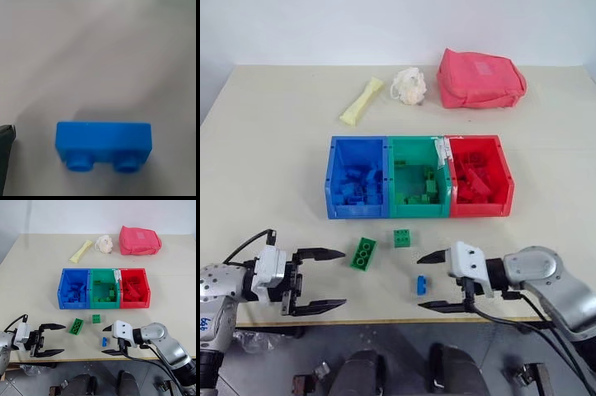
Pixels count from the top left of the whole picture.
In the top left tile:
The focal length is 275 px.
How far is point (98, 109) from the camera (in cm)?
10.6
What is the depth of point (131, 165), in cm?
9.0
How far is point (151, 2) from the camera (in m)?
0.14
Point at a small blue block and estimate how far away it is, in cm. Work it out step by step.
Pixel: (104, 144)
Edge pixels: (55, 146), (151, 148)
Apparent span = sqrt((151 - 55)**2 + (148 - 146)**2) = 96 px
Real span ~ 3.0 cm
Depth = focal length * real span / apparent span = 275 * 3.0 / 96 = 8.6 cm
